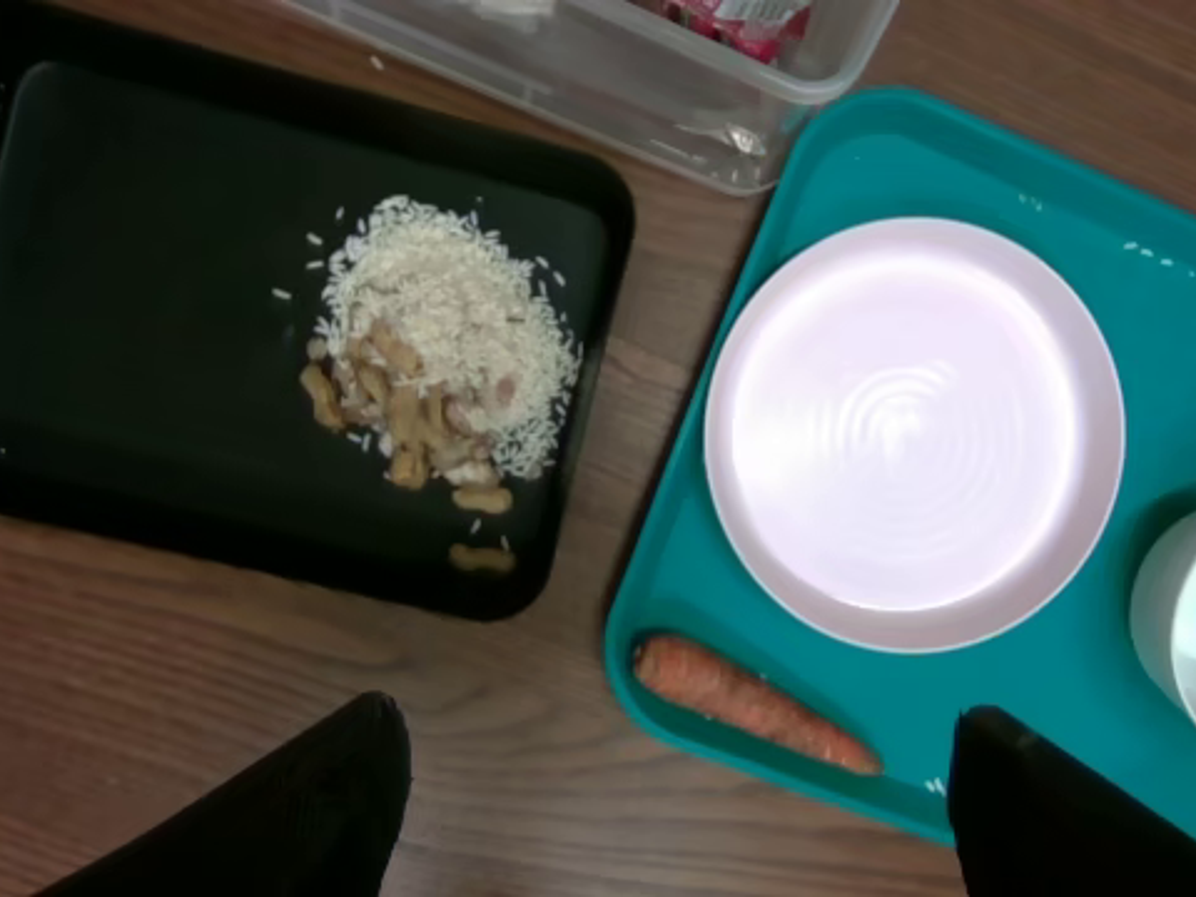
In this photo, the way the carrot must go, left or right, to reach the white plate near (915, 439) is right.
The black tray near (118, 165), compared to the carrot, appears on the left side in the image.
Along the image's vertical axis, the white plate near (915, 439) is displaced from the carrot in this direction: up.
